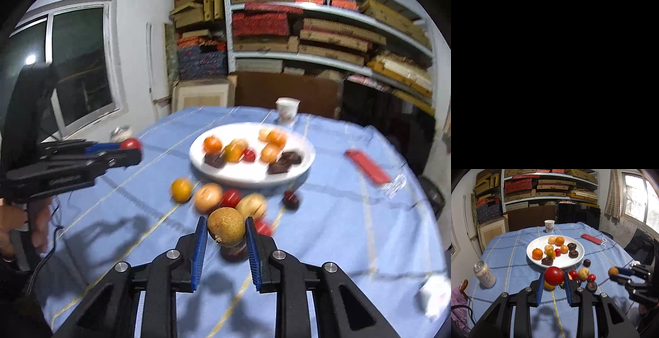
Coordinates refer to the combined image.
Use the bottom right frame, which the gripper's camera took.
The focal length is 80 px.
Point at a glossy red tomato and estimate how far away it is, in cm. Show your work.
Pixel: (554, 275)
Endpoints: (544, 276), (564, 276)
Span in the image = 564 - 544 = 20 px
Actual span ≈ 2.9 cm
Distance from the camera = focal length · actual span / span in the image = 80 · 2.9 / 20 = 11.6 cm
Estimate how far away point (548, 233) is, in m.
0.555
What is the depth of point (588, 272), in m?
0.244
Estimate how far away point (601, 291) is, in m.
0.213
